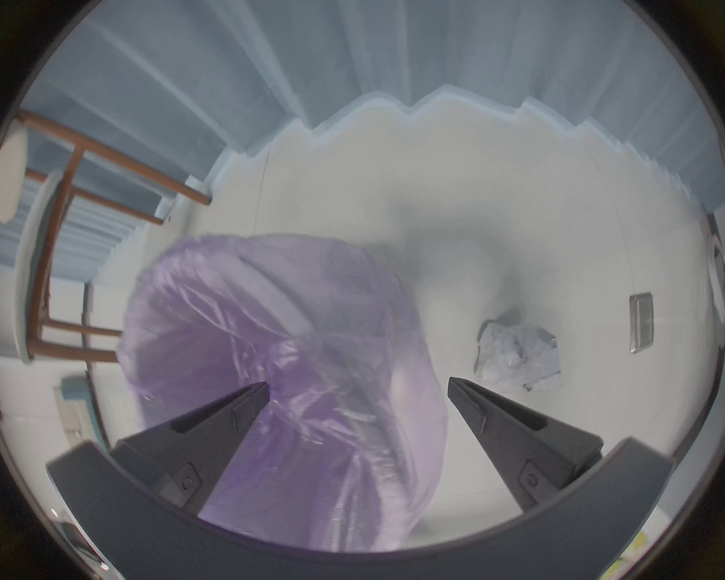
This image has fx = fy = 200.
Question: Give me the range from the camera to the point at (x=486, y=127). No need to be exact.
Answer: 28 centimetres

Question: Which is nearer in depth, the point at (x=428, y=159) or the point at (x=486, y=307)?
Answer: the point at (x=486, y=307)

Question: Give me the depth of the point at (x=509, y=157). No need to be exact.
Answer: 26 centimetres

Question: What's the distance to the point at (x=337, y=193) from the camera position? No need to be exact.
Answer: 34 centimetres

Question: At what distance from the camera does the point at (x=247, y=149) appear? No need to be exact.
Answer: 38 centimetres

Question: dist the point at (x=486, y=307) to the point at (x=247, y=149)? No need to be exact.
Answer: 62 centimetres

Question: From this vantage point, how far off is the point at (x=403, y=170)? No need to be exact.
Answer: 31 centimetres

